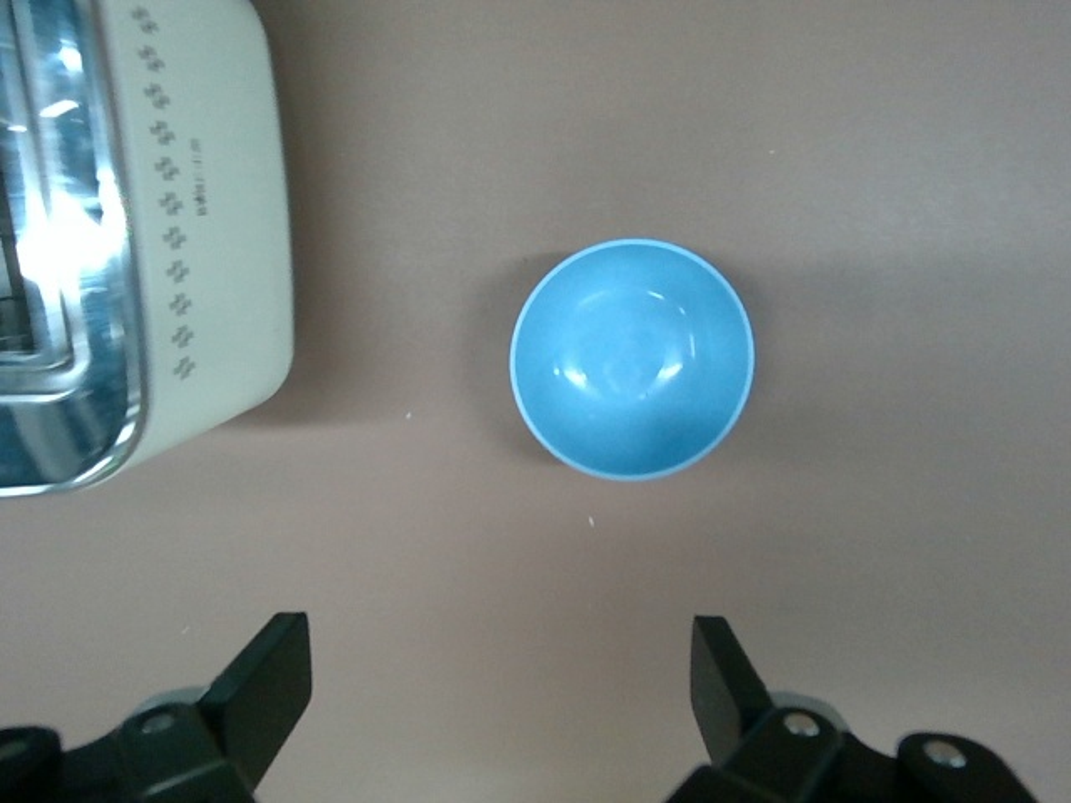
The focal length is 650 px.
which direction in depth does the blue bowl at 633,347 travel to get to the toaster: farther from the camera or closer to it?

closer

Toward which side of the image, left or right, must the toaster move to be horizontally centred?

right

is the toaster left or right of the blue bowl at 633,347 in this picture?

left

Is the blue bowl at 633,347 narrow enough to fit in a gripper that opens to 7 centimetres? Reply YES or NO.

NO.

